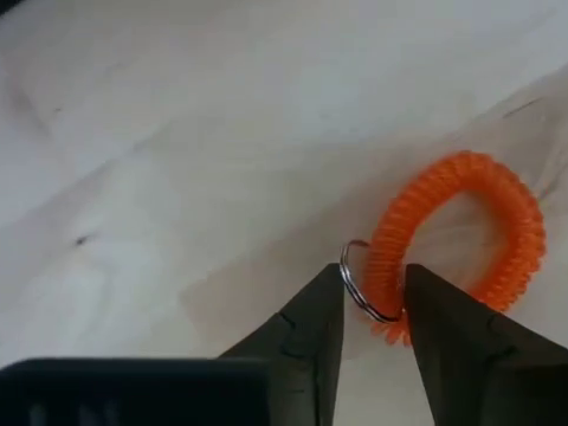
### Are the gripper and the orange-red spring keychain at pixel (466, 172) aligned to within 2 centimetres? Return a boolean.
false

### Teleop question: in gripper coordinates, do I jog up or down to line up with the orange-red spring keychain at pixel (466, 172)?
up

